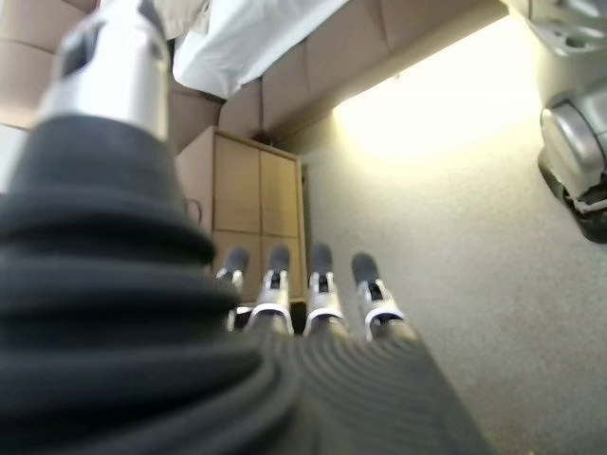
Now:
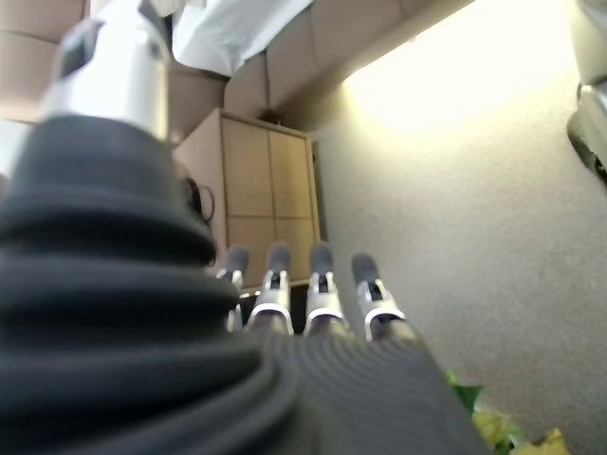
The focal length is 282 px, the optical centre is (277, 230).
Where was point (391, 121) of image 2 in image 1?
[376, 149]
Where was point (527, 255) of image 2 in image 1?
[503, 280]
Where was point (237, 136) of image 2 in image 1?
[229, 153]
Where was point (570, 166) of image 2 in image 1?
[541, 196]
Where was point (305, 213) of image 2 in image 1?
[292, 232]
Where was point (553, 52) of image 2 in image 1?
[525, 92]
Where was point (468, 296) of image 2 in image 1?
[447, 319]
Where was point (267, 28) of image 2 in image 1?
[264, 57]
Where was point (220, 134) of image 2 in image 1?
[213, 150]
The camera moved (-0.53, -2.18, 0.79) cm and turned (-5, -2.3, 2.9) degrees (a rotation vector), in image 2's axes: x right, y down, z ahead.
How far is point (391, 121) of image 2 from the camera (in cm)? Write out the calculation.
In image 1: (376, 149)
Lens distortion: small
With the camera's turn undone = (376, 149) rotated by (5, 2.3, -2.9) degrees = (387, 115)
Parallax in y = 115 - 121 = -6 px, too small to triangulate
Depth: about 73.2 cm
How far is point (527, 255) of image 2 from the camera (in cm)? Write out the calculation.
In image 1: (503, 280)
Lens distortion: small
With the camera's turn undone = (503, 280) rotated by (5, 2.3, -2.9) degrees = (521, 244)
Parallax in y = 244 - 255 = -11 px
Pixels from centre = 244 - 230 = 14 px
Depth = (focal length * move down - pixels from centre * move ahead) / parallax = (282 * (-2.18) - 14 * 0.79) / (-11) = (-614.76 - 11.06) / (-11) = -625.82 / (-11) = 56.9 cm
